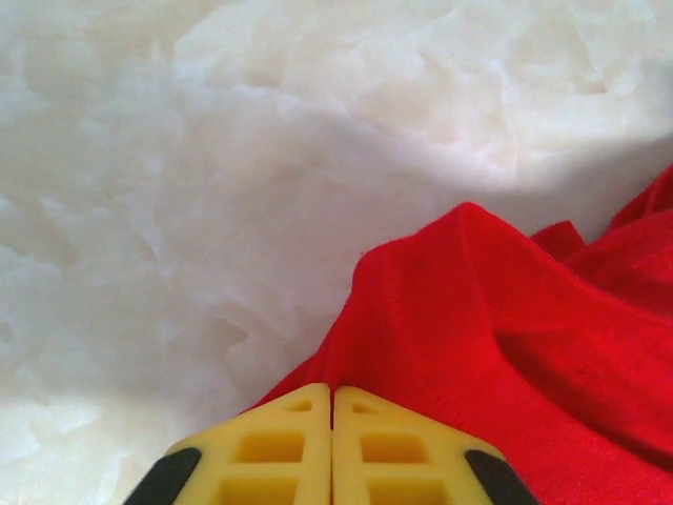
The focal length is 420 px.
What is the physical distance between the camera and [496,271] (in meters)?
0.110

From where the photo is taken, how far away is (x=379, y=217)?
13.0cm

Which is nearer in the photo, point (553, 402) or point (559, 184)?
point (553, 402)

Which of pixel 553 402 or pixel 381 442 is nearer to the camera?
pixel 381 442

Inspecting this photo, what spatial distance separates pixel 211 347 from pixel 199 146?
6.1 cm

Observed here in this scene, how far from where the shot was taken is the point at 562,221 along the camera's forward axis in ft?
0.443

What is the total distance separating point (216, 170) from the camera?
0.126m

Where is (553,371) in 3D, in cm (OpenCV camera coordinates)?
(6.4, 3.3, 11.7)

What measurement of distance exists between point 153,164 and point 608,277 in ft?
0.456

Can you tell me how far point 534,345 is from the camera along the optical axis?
11.6cm

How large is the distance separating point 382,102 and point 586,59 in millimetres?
72

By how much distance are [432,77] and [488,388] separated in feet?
0.314

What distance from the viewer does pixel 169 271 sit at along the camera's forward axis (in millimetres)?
125

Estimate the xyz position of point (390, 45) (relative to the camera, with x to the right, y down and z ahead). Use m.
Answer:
(0.020, -0.067, 0.132)

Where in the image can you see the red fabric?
(505,347)

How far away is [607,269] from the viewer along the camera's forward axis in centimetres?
12.0

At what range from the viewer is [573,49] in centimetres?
13.7

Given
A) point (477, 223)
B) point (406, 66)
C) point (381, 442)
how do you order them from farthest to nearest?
1. point (406, 66)
2. point (477, 223)
3. point (381, 442)
